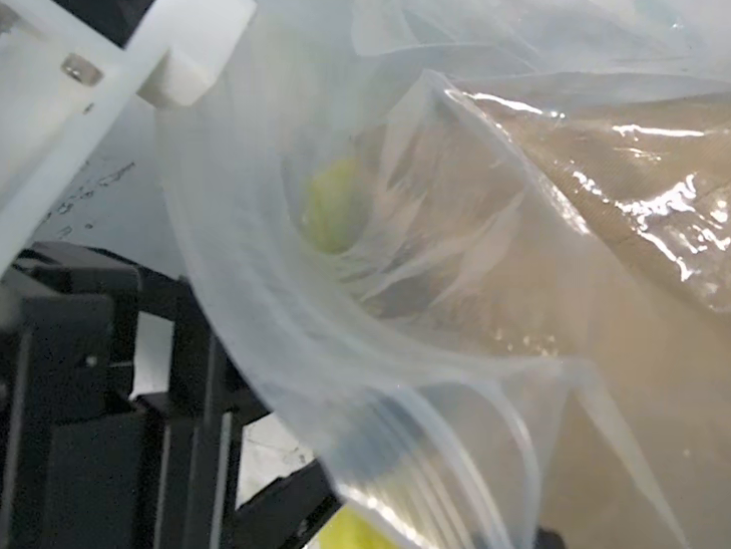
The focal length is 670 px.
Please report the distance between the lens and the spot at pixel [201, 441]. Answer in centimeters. 15.9 cm
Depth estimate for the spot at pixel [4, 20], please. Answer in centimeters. 14.7 cm
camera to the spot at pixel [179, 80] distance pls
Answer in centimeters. 16.0 cm
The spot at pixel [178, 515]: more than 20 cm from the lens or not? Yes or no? no
